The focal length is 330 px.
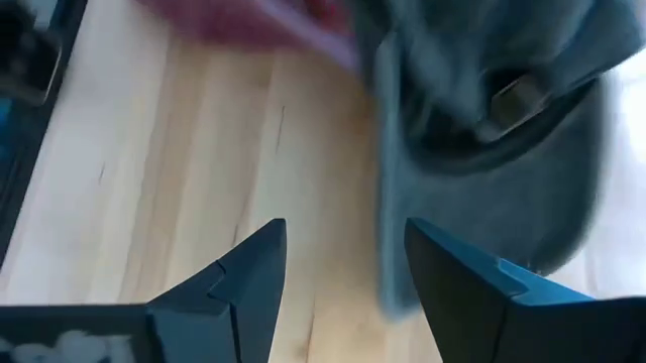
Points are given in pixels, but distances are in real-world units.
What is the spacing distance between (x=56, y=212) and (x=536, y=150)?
293 mm

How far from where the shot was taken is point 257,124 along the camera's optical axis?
22.1cm

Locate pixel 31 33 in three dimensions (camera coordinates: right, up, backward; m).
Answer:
(-0.173, 0.089, -0.194)

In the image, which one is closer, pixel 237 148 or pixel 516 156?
pixel 516 156

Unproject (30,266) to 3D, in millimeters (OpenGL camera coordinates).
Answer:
(-173, -50, -193)

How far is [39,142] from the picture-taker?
0.685ft

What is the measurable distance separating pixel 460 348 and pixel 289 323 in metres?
0.137

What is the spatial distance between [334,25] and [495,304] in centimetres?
21.8

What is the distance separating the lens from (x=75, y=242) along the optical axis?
7.77 inches

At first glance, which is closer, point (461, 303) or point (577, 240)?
point (461, 303)

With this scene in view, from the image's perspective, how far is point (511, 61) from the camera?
0.158 m

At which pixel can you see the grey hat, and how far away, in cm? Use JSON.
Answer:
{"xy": [485, 131], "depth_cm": 17.8}

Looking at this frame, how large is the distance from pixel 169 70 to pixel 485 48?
0.197 m

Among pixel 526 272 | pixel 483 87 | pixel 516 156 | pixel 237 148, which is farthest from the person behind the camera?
pixel 237 148

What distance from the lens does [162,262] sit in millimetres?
198

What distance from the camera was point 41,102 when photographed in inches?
8.02

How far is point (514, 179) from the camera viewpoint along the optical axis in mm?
193

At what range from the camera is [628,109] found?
240 mm
